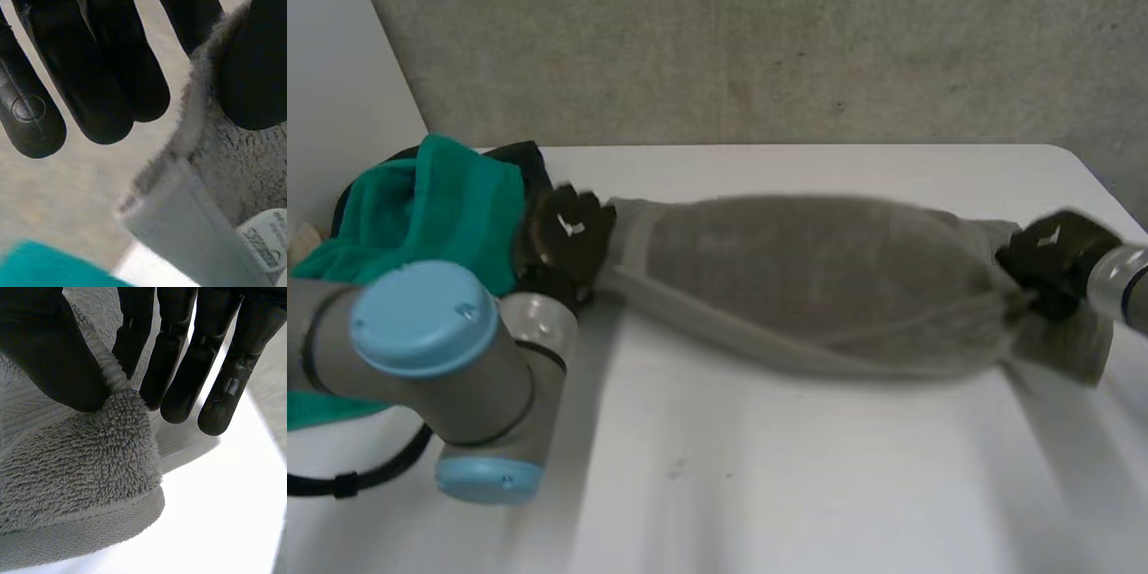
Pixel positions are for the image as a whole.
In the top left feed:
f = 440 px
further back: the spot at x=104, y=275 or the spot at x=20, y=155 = the spot at x=20, y=155
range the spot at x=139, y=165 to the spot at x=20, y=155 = 7 in
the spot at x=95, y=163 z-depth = 25 in
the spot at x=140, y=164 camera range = 25 in
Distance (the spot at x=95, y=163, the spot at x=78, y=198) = 2 in
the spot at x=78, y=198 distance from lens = 25 in
